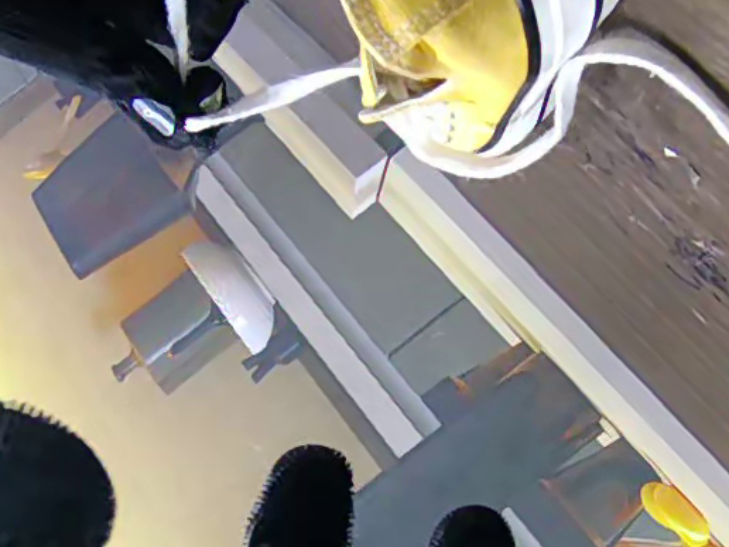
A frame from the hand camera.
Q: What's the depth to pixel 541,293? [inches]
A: Roughly 23.7 inches.
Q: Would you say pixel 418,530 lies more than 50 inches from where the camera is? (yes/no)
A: no
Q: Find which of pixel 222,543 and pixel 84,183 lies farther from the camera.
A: Pixel 84,183, it's more distant.
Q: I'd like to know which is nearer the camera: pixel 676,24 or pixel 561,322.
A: The closer one is pixel 676,24.
